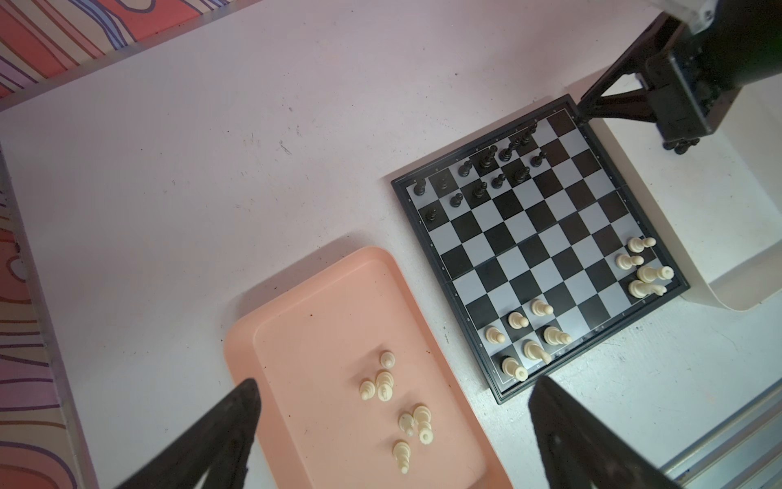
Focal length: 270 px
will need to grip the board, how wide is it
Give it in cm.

24.6

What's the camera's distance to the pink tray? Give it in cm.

30.1

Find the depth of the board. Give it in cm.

30.7

